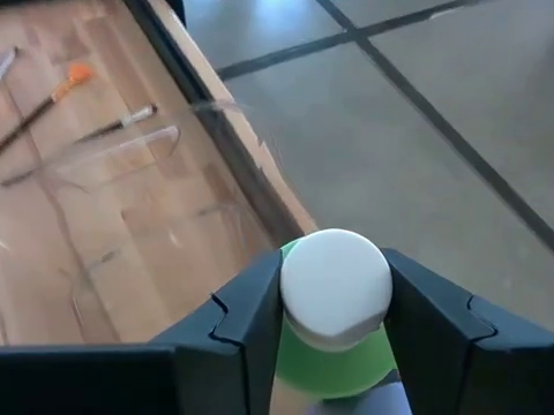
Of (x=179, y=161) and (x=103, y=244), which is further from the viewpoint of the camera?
(x=179, y=161)

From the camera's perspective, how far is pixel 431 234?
1.289 metres

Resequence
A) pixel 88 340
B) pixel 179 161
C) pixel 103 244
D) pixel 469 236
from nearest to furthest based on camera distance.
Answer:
pixel 88 340, pixel 103 244, pixel 179 161, pixel 469 236

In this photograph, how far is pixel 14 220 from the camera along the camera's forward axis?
29.8cm

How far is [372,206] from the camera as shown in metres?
1.321

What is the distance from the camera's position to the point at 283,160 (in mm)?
1380

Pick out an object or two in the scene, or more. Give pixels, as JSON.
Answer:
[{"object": "green paint bottle", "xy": [334, 359]}]

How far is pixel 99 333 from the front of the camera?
26.4 cm

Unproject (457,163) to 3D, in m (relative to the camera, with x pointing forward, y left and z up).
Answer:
(1.450, -0.725, 0.179)

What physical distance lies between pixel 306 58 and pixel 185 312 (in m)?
1.584

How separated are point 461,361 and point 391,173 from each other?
140.5cm

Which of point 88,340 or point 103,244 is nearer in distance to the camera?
point 88,340

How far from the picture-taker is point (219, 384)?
2.02 inches

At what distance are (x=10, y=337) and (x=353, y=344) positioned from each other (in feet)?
0.870

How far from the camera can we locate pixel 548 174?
1.467 m

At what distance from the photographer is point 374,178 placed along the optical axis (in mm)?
1382

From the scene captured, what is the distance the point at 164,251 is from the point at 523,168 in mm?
1622

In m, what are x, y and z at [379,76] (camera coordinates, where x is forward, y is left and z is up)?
(1.642, -0.459, 0.588)
